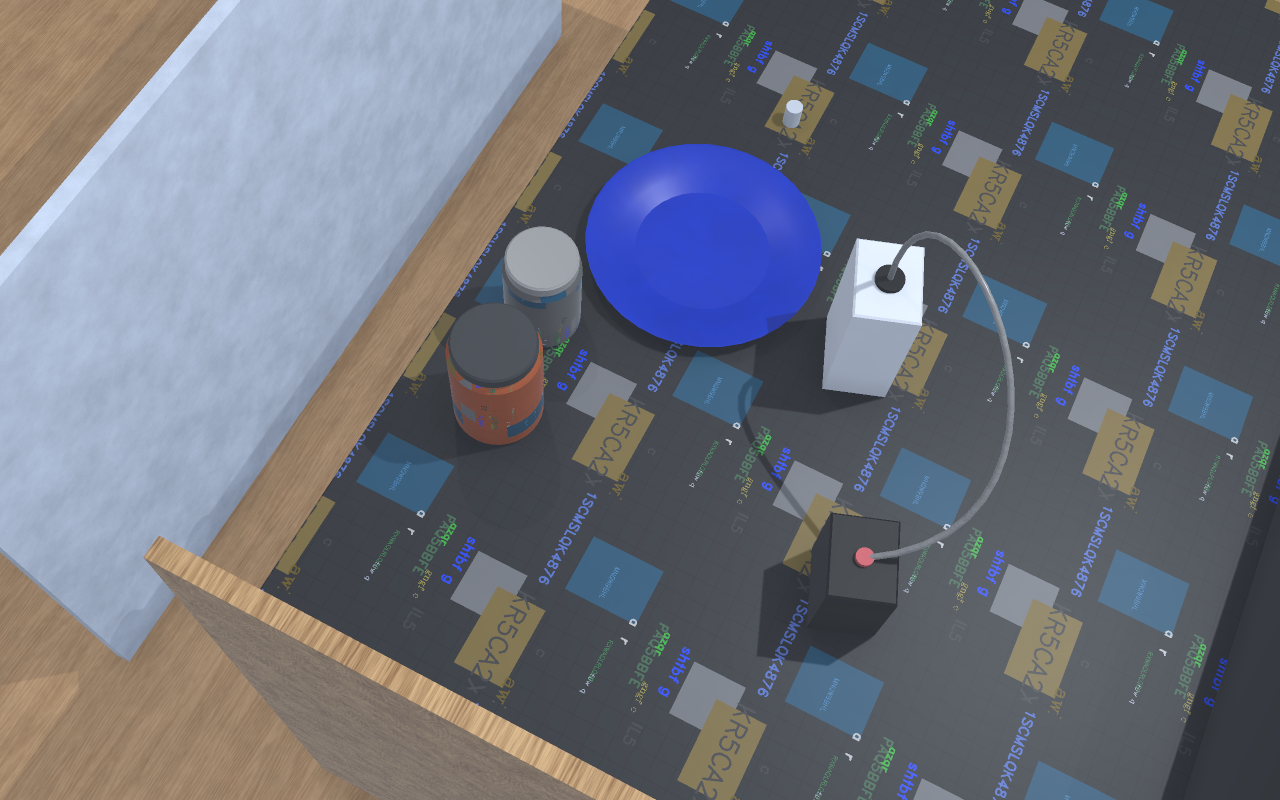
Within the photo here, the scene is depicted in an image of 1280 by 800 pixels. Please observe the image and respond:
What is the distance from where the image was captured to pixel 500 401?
1.251 metres

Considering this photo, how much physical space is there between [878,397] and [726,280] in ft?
0.662

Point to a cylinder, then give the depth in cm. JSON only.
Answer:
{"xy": [792, 113], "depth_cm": 150.9}

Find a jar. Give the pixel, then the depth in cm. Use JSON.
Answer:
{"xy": [496, 373], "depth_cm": 122.4}

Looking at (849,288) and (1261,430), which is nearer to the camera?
(849,288)

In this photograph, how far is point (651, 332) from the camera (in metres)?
1.389

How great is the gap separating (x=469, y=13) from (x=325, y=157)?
37.1cm

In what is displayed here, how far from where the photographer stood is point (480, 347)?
123.5 cm

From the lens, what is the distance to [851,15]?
5.273 ft

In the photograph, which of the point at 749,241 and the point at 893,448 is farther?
the point at 749,241

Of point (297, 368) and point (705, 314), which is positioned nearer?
point (705, 314)

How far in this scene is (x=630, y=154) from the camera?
4.936 ft

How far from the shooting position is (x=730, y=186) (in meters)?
1.485

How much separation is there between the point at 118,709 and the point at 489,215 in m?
0.941

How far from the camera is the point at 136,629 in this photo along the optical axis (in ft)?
6.119

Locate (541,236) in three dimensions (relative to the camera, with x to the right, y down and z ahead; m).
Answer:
(-0.095, -0.158, 1.314)

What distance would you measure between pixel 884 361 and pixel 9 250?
0.833 m

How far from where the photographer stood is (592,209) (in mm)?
1448

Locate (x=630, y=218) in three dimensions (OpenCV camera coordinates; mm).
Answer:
(-10, -195, 1460)
